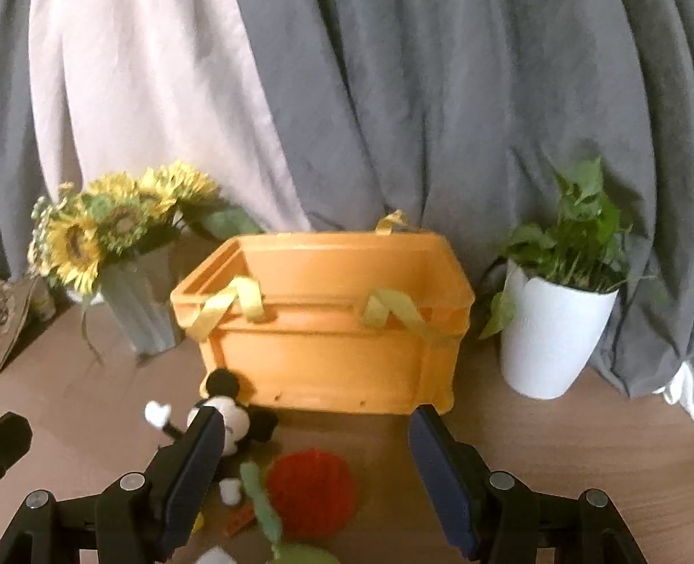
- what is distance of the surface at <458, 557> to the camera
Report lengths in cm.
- The depth is 21 cm.
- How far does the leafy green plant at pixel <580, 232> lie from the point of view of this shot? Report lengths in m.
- The leafy green plant at pixel <580, 232> sits about 0.29 m away.
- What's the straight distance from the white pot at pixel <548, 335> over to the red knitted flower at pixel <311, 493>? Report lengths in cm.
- The distance is about 27 cm.
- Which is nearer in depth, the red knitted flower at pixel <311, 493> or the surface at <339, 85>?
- It's the red knitted flower at pixel <311, 493>.
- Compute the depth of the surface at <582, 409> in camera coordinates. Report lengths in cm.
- 34 cm, roughly.
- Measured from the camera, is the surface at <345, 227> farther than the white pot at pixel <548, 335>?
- yep
